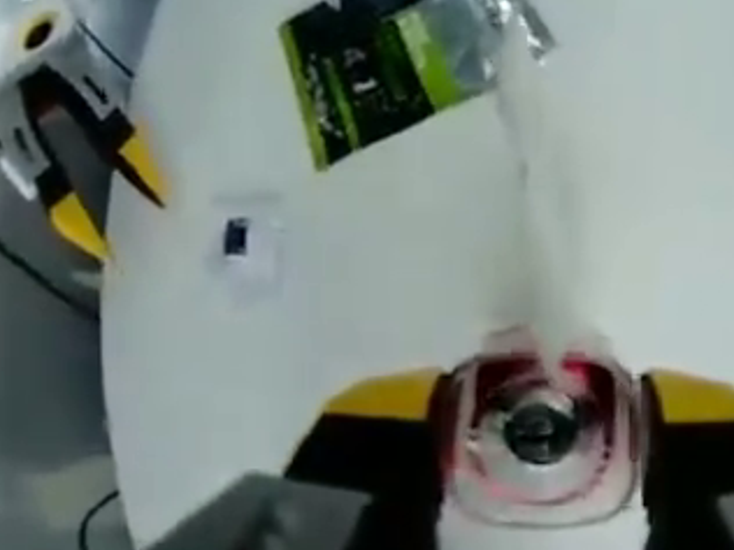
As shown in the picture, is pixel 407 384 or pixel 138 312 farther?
pixel 138 312

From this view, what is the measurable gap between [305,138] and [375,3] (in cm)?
9.8

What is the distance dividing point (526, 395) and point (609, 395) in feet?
0.053

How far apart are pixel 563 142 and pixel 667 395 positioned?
0.612ft

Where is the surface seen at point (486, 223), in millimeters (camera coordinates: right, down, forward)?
(63, -27, 251)

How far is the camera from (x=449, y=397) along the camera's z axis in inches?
3.90

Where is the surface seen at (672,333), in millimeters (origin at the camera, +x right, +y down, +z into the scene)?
(150, 36, 212)

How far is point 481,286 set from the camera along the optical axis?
251 millimetres

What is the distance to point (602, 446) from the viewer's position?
0.081 metres

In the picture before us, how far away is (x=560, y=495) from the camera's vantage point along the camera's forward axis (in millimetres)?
83

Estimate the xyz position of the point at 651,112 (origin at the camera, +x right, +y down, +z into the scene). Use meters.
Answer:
(0.150, -0.085, 0.217)

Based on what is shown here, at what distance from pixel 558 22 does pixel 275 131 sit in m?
0.191

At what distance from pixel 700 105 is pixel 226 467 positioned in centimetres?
37.8

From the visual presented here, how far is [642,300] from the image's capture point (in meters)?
0.219

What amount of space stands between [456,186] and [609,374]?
7.23 inches

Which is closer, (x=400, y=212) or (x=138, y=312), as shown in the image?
(x=400, y=212)

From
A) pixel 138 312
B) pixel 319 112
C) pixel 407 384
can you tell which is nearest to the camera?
pixel 407 384

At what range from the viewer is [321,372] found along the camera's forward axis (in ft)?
0.937

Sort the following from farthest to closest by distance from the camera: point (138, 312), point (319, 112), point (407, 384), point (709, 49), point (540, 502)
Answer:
point (138, 312) → point (319, 112) → point (709, 49) → point (407, 384) → point (540, 502)

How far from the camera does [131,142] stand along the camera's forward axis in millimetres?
299

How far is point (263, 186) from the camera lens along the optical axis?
1.006 feet

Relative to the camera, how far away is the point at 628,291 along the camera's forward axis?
222 millimetres

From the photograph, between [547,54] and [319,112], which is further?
[319,112]
